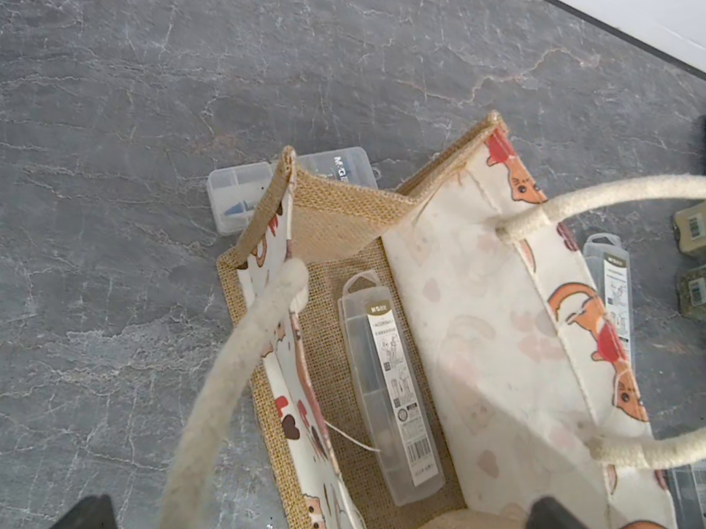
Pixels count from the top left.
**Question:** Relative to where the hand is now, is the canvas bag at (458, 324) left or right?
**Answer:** From what I can see, right.

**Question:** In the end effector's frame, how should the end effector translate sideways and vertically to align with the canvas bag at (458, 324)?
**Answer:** Move 0.091 m to the right and 0.106 m down.

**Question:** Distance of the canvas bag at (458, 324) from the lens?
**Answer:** Roughly 0.323 m from the viewpoint.

